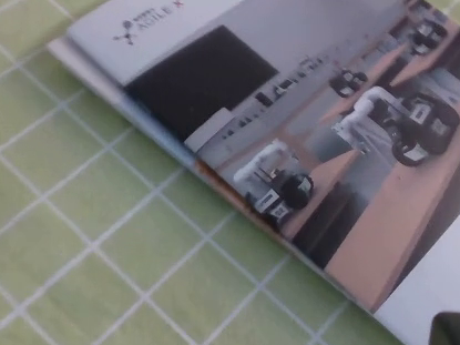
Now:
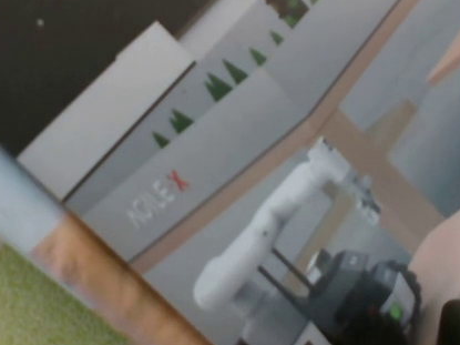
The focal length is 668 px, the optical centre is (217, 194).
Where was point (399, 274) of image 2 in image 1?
[305, 177]
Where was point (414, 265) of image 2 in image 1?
[310, 175]
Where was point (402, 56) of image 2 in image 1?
[306, 116]
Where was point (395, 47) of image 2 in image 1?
[304, 114]
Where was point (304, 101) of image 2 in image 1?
[271, 128]
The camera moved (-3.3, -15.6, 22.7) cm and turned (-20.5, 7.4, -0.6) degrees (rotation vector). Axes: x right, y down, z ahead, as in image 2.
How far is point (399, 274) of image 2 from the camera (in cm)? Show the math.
Same point in image 1: (305, 177)
Lens distortion: small
Without the rotation = (305, 177) rotated by (20.5, -7.4, 0.6) degrees = (222, -74)
Parallax in y = -74 − 274 = -348 px
Pixels from centre = -74 − 194 = -268 px
Depth = (focal length × move down − pixels from centre × move ahead) ÷ parallax = (668 × (-15.6) − (-268) × 22.7) ÷ (-348) = (-10420.8 − (-6083.6)) ÷ (-348) = -4337.2 ÷ (-348) = 12.5 cm
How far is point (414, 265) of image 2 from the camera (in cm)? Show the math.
Same point in image 1: (310, 175)
Lens distortion: small
Without the rotation = (310, 175) rotated by (20.5, -7.4, 0.6) degrees = (228, -76)
Parallax in y = -76 − 265 = -341 px
Pixels from centre = -76 − 194 = -270 px
Depth = (focal length × move down − pixels from centre × move ahead) ÷ parallax = (668 × (-15.6) − (-270) × 22.7) ÷ (-341) = (-10420.8 − (-6129)) ÷ (-341) = -4291.8 ÷ (-341) = 12.6 cm
